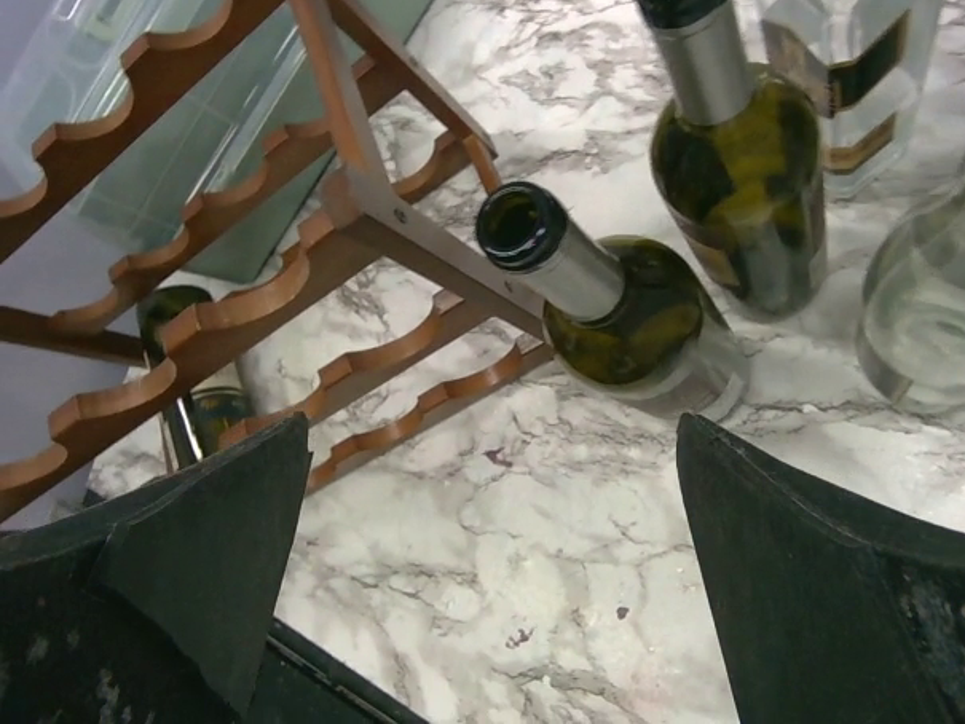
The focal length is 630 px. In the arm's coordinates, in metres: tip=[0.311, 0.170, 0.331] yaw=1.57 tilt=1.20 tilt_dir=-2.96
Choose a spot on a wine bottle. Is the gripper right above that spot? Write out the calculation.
Wine bottle: pixel (736, 137)
Where the gripper would land: (718, 493)
Error right in the picture ≈ 0.057 m
Error up in the picture ≈ 0.123 m
Picture right, in the arm's axes = (cos(yaw), sin(yaw)) = (cos(1.57), sin(1.57)) = (0.001, 1.000)
Picture up, in the arm's axes = (-sin(yaw), cos(yaw)) = (-1.000, 0.001)
Move = error right · picture right + error up · picture up = 0.057 · (0.001, 1.000) + 0.123 · (-1.000, 0.001) = (-0.123, 0.057) m
Goal = tip + move = (0.311, 0.170) + (-0.123, 0.057) = (0.188, 0.227) m
Distance to move = √((-0.123)² + 0.057²) = 0.136 m
Lined up (within 0.02 m)? 0.136 ≥ 0.02, so no
